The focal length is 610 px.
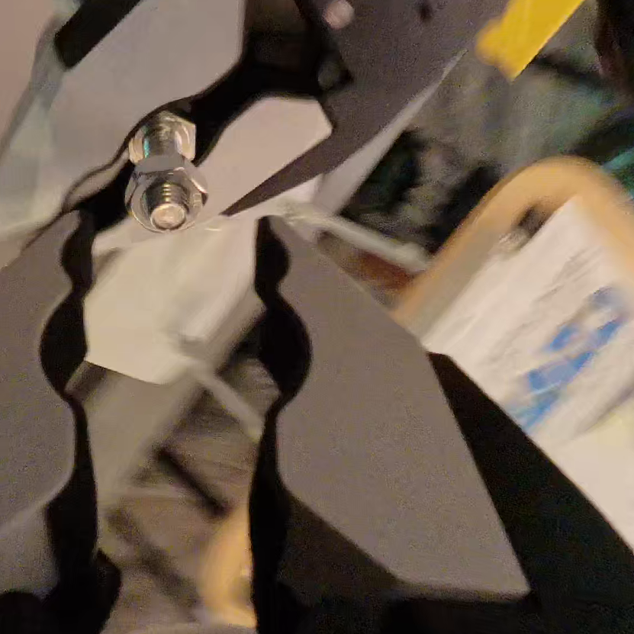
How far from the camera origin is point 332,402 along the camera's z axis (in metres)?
0.088

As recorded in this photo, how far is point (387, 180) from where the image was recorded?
2376 mm

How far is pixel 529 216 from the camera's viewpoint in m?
0.384

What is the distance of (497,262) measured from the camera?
35.8 centimetres

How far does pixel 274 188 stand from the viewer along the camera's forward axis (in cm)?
17.8

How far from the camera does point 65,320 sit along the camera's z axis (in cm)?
9.5
